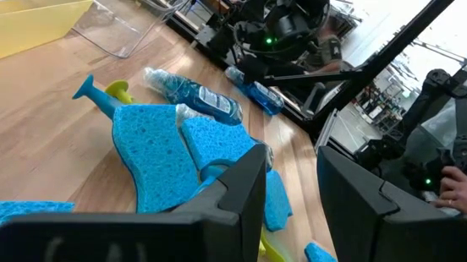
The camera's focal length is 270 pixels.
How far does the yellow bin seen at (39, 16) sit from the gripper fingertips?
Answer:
Roughly 13.6 inches.
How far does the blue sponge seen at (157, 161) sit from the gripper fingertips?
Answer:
Roughly 7.7 inches.
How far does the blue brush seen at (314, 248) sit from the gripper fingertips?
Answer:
Roughly 12.7 inches.
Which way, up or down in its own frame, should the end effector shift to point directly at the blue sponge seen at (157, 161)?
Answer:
Down.
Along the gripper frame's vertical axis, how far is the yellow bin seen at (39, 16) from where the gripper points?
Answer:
Up 2.1 inches.
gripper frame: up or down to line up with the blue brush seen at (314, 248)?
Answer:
Down.
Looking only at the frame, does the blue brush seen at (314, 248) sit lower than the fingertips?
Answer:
Yes.
